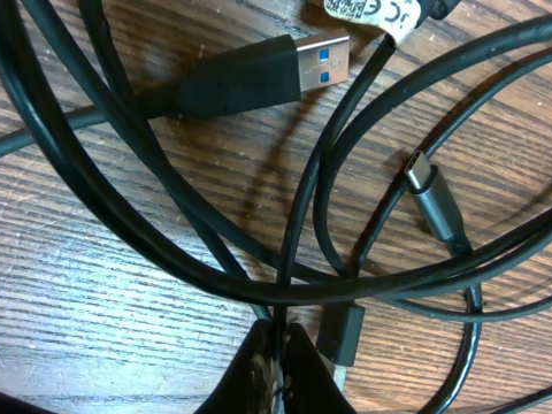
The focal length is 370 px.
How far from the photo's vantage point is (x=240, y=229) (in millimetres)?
106

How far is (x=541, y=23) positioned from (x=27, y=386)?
185mm

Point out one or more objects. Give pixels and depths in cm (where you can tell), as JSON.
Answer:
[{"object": "USB-A plug", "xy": [258, 70], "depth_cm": 8.5}, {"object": "grey USB-C plug", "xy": [434, 198], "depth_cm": 10.3}, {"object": "white label", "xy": [375, 12]}, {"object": "small black plug", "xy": [342, 331], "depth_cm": 11.2}]

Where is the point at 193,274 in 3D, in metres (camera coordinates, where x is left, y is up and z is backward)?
(0.017, -0.014, -0.078)

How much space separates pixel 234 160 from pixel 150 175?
0.074 feet

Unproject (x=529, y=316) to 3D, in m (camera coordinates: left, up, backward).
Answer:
(-0.098, -0.042, -0.141)

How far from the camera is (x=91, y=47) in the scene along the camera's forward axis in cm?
8.7

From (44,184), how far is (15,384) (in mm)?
70

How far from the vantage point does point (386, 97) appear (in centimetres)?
9.8

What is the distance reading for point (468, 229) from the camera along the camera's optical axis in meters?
0.121

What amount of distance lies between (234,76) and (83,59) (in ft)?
0.103

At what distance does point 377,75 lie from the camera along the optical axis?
0.324 feet

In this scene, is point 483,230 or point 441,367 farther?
point 441,367

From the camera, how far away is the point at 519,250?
0.382ft

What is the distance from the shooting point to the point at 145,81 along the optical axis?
91 millimetres

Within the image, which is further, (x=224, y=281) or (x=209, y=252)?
(x=209, y=252)

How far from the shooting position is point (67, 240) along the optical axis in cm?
10.4

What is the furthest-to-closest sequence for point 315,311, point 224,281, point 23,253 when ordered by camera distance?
1. point 315,311
2. point 23,253
3. point 224,281
